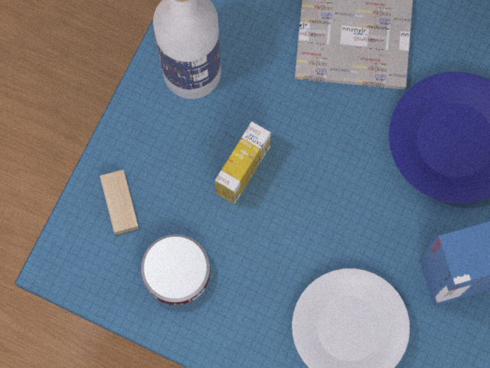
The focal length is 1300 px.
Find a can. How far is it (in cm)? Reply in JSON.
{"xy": [175, 269], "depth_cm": 160.7}
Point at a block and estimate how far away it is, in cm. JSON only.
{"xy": [119, 202], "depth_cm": 164.6}
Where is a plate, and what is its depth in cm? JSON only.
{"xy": [351, 322], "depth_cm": 162.3}
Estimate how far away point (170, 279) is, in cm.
160.4
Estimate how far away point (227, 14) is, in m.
1.72
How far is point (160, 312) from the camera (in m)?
1.63
